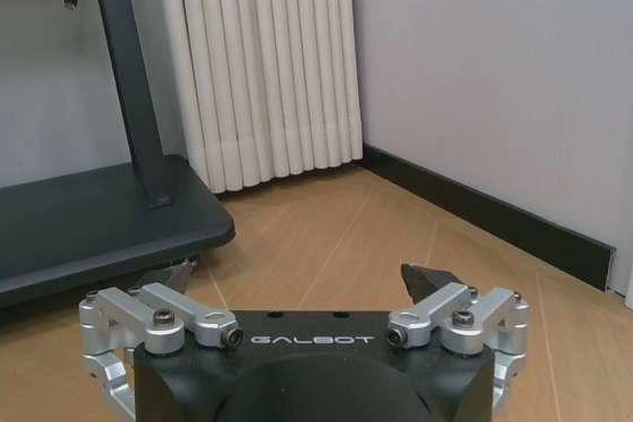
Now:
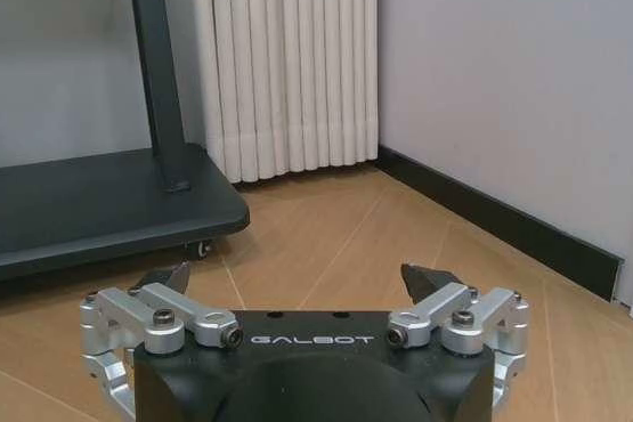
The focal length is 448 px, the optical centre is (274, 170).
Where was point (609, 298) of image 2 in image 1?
[603, 287]
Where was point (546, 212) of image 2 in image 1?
[535, 204]
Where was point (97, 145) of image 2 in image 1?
[76, 163]
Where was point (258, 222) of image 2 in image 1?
[244, 233]
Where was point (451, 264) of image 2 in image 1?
[443, 262]
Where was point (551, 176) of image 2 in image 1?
[537, 167]
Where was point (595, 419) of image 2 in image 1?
[599, 416]
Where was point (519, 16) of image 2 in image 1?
[494, 8]
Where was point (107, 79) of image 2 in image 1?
[82, 94]
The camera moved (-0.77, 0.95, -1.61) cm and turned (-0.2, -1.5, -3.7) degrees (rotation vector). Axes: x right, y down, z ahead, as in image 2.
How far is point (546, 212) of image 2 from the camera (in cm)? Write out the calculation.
In image 1: (535, 204)
Lens distortion: small
Corrected for the turn = (535, 204) rotated by (0.2, 1.5, 3.7) degrees = (548, 220)
Parallax in y = 220 − 212 = 8 px, too small to triangulate
Estimated depth ≈ 63.6 cm
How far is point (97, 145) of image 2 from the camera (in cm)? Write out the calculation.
In image 1: (76, 163)
Lens distortion: small
Corrected for the turn = (76, 163) rotated by (0.2, 1.5, 3.7) degrees = (91, 149)
Parallax in x = 91 − 97 = -6 px, too small to triangulate
Estimated depth ≈ 97.9 cm
